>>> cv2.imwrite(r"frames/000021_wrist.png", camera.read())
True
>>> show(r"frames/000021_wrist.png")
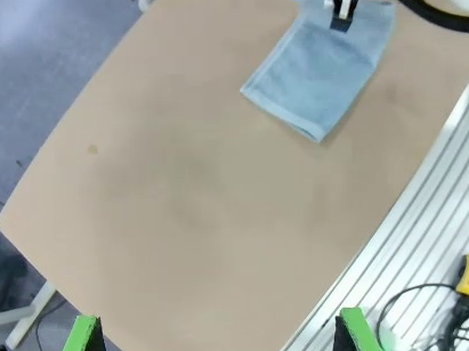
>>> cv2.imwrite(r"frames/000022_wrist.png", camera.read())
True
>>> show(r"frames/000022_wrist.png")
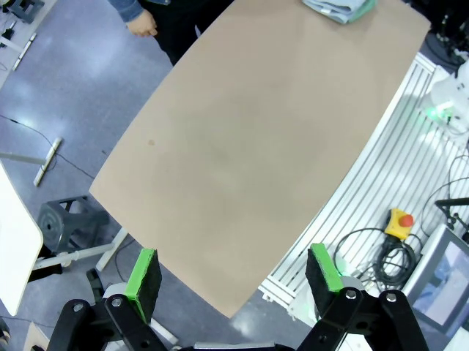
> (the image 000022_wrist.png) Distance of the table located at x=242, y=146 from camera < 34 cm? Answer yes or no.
No.
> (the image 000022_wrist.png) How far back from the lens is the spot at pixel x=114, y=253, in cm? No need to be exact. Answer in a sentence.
The spot at pixel x=114, y=253 lies at roughly 173 cm from the camera.
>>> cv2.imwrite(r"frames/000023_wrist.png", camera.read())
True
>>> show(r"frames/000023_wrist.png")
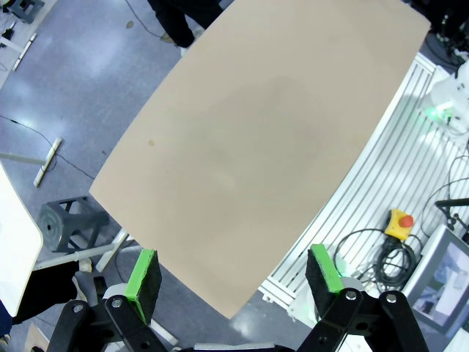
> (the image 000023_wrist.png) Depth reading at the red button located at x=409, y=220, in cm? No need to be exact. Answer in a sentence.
The red button located at x=409, y=220 sits 65 cm from the camera.
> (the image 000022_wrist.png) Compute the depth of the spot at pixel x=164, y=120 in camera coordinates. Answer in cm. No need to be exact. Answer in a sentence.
Along the camera's viewing axis, the spot at pixel x=164, y=120 is 76 cm out.
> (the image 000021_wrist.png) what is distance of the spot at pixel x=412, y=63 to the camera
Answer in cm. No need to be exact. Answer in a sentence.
The depth of the spot at pixel x=412, y=63 is 70 cm.
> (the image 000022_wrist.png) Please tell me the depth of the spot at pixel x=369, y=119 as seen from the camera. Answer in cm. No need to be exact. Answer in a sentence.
As far as I can tell, the spot at pixel x=369, y=119 is 66 cm from the camera.
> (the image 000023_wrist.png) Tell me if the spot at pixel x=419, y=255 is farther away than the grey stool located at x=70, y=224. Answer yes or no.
No.
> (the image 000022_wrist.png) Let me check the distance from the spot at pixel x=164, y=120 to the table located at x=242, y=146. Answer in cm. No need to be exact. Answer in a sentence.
The real-world distance between the spot at pixel x=164, y=120 and the table located at x=242, y=146 is approximately 25 cm.
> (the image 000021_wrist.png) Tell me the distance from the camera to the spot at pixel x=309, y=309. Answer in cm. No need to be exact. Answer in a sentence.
From the lens, the spot at pixel x=309, y=309 is about 66 cm away.
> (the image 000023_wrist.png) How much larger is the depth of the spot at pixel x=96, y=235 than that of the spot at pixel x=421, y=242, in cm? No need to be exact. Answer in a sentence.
Depth-wise, the spot at pixel x=96, y=235 exceeds the spot at pixel x=421, y=242 by 100 cm.
